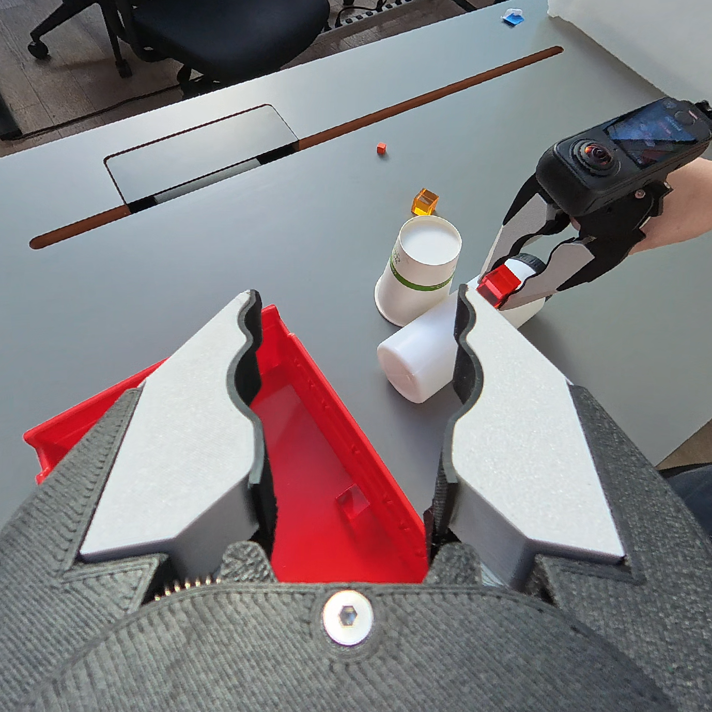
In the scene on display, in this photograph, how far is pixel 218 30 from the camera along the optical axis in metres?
1.101

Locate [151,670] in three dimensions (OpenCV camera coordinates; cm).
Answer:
(-2.2, 3.4, 4.9)

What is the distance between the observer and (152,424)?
0.275 ft

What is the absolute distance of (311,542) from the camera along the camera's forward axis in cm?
39.1

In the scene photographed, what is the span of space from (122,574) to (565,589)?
2.41 inches

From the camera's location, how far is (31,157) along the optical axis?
0.554 meters

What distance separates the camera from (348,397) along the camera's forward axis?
1.475 feet

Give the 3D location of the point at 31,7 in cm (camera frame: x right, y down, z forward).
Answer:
(-153.9, -166.3, 188.9)

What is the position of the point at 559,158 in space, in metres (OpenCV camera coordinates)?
(0.118, -0.114, 0.229)

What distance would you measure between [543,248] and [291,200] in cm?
34.5

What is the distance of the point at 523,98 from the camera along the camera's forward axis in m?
0.656

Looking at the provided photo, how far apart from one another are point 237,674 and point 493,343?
0.082 meters

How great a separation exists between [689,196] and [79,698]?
399 millimetres

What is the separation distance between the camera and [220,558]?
7.2 centimetres

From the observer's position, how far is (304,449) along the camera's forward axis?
0.424 metres

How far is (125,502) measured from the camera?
2.76 inches
